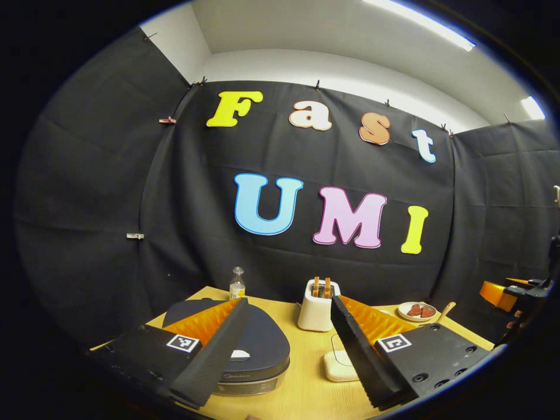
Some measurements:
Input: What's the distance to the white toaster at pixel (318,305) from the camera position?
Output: About 511 mm
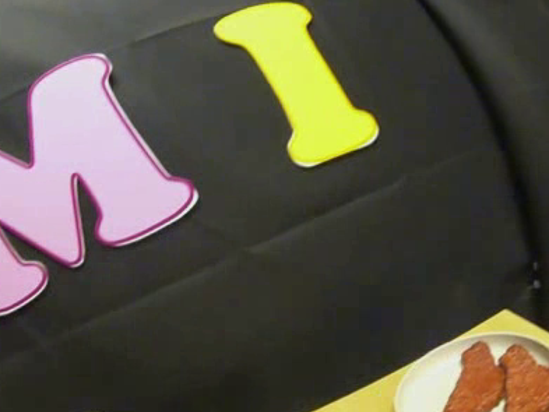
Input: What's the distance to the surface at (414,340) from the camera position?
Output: About 760 mm
